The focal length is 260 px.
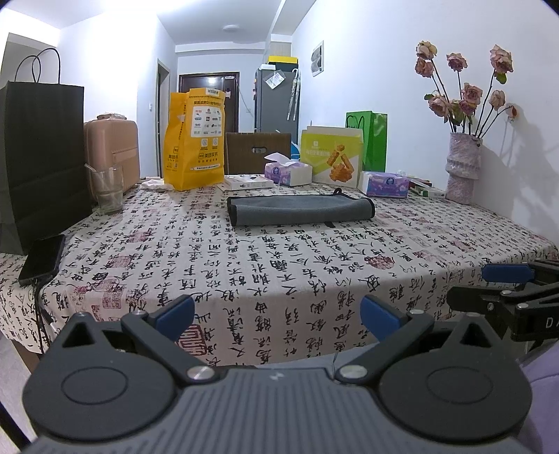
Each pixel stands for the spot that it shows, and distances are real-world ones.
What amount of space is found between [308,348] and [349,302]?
8.2 cm

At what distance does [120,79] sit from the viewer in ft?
7.286

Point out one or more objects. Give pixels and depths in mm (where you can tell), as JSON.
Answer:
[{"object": "calligraphy-print cloth", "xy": [280, 265], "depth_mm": 341}, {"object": "glass", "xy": [109, 190]}, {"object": "snack box", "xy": [332, 154], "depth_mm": 822}, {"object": "yellow bag", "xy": [196, 140], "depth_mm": 697}, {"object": "black paper bag", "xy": [38, 154]}, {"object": "phone", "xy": [42, 258]}]

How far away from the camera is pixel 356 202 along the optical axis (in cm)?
51.8

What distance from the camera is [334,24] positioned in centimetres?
173.6

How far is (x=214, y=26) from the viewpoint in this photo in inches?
121.56

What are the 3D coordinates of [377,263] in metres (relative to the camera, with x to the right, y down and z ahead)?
(0.142, 0.043, 0.350)

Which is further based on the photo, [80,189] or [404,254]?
[80,189]

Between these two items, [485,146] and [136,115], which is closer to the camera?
[485,146]

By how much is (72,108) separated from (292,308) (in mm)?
603

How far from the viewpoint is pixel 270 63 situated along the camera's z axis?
3.028 metres

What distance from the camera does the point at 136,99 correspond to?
2.375m

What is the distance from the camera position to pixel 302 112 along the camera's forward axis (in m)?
3.121

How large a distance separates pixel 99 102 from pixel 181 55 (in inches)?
98.33

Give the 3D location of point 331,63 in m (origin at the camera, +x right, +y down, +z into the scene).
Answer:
(0.484, -1.540, 1.977)

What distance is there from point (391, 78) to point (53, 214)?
1.595 meters

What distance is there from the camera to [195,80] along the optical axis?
4257mm
